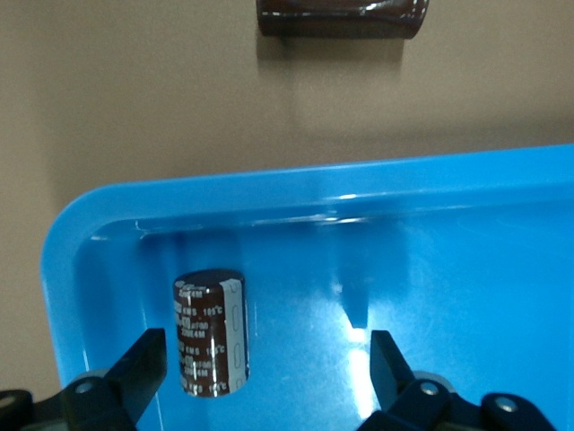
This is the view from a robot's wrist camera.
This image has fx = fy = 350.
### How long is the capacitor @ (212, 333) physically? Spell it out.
two inches

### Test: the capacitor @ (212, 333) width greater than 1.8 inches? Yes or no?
no

